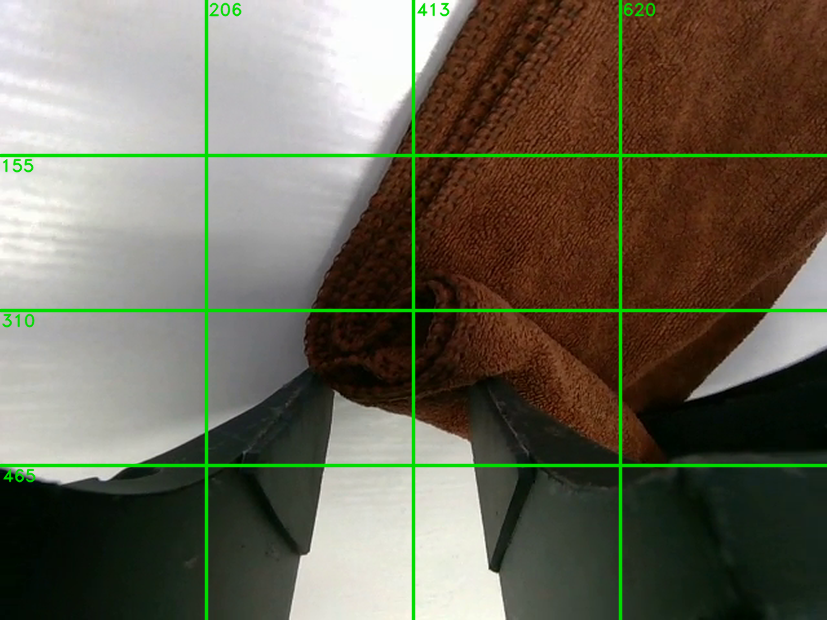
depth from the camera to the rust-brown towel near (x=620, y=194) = 0.147 metres
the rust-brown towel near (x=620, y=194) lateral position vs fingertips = 0.066 metres to the right
